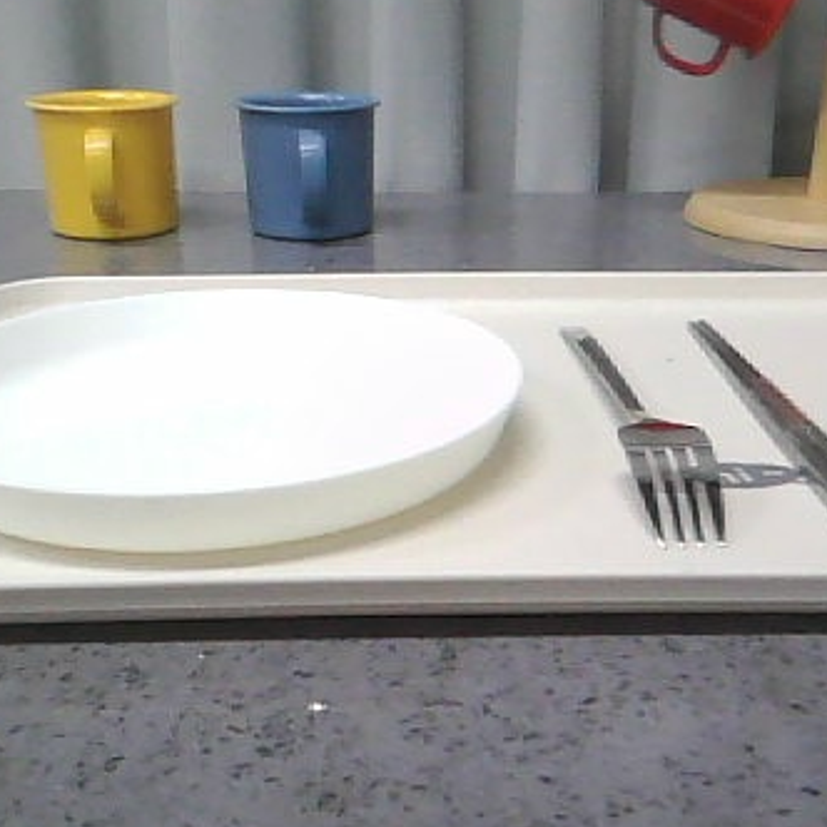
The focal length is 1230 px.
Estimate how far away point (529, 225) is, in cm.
77.9
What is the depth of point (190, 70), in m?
0.74
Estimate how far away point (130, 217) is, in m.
0.63
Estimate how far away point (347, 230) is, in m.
0.64
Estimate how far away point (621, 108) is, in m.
0.82
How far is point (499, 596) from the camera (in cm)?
26.1
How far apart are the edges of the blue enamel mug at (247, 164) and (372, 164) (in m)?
0.06
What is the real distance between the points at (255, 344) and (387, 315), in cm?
5.0
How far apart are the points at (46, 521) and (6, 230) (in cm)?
56.0
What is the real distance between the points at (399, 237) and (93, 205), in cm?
22.0
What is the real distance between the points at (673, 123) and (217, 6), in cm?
28.6
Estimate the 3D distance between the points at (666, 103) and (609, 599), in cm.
58.3
